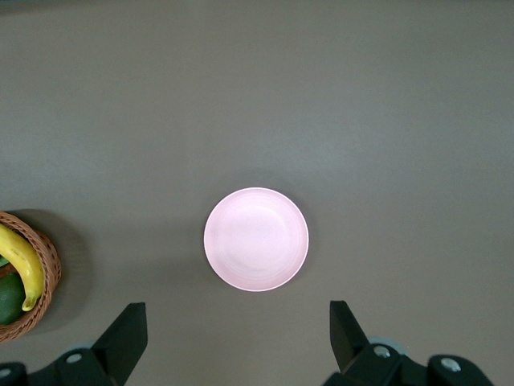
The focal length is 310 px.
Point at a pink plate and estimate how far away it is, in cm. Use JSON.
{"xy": [255, 236], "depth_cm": 59.7}
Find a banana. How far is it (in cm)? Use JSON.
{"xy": [17, 249], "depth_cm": 54.3}
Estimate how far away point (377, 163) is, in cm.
59.3
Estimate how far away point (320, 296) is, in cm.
60.7
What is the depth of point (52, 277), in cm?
55.3
